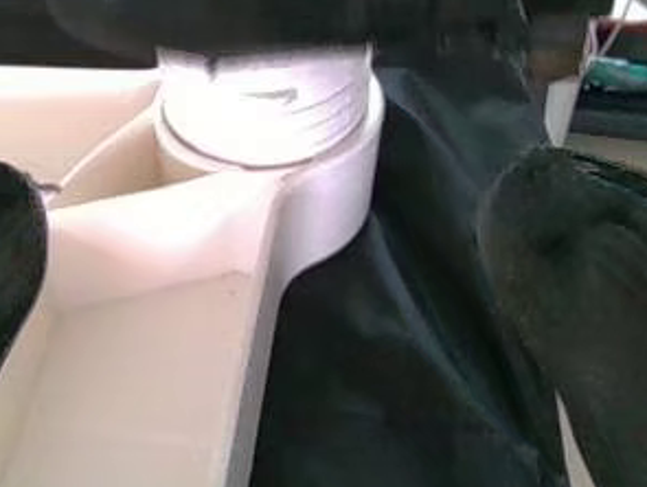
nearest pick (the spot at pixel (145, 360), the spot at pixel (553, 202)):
the spot at pixel (553, 202)
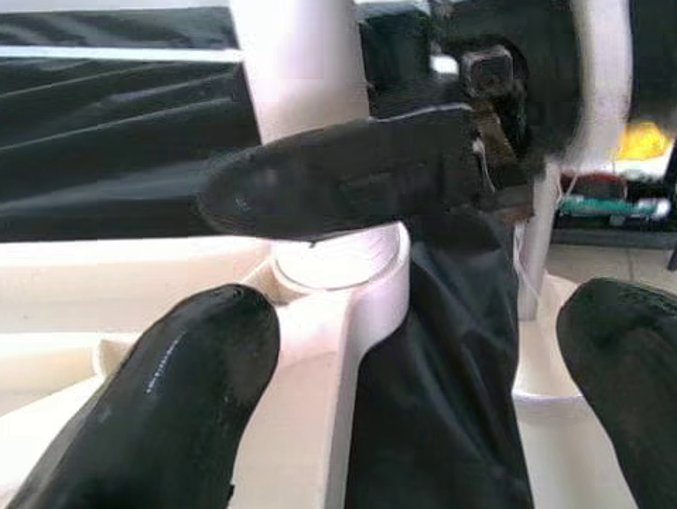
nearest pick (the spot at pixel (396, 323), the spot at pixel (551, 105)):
the spot at pixel (551, 105)
